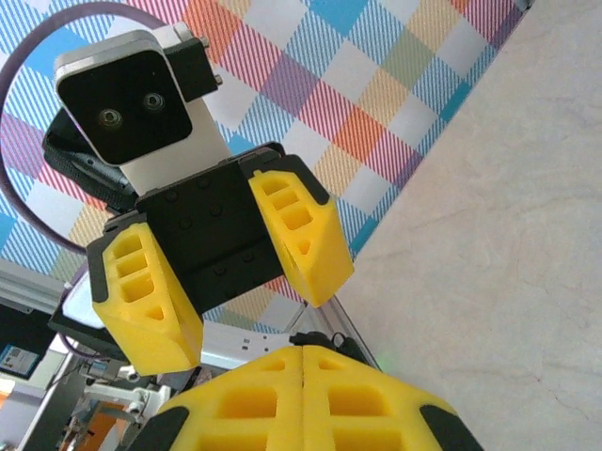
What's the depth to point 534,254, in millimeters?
448 mm
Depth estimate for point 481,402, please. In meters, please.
0.419 m
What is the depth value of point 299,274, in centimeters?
12.7 cm
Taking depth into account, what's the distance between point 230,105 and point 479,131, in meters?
0.452 m
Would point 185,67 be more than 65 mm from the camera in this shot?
yes
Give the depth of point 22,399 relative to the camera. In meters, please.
3.524 m
